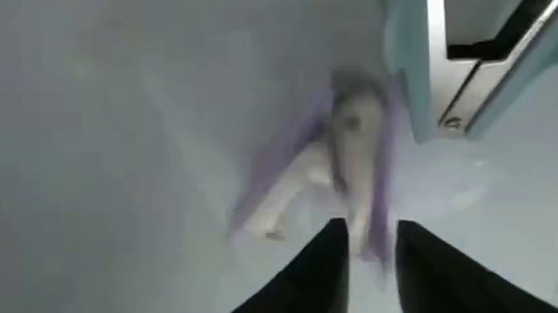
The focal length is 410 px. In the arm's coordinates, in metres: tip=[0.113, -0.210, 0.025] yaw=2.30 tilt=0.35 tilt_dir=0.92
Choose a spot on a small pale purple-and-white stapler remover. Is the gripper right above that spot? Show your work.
Small pale purple-and-white stapler remover: pixel (328, 169)
Going straight down, the gripper lands at: (357, 170)
Offset right in the picture ≈ -0.009 m
Offset up in the picture ≈ -0.001 m
Picture right, in the arm's axes = (cos(yaw), sin(yaw)) = (cos(2.30), sin(2.30)) = (-0.666, 0.746)
Picture up, in the arm's axes = (-sin(yaw), cos(yaw)) = (-0.746, -0.666)
Move = offset right · picture right + offset up · picture up = -0.009 · (-0.666, 0.746) + (-0.001) · (-0.746, -0.666) = (0.007, -0.006) m
Target = tip + move = (0.113, -0.210) + (0.007, -0.006) = (0.120, -0.216) m
Length of the move = √(0.007² + (-0.006)²) = 0.009 m
Lined up (within 0.02 m)? 0.009 < 0.02, so yes
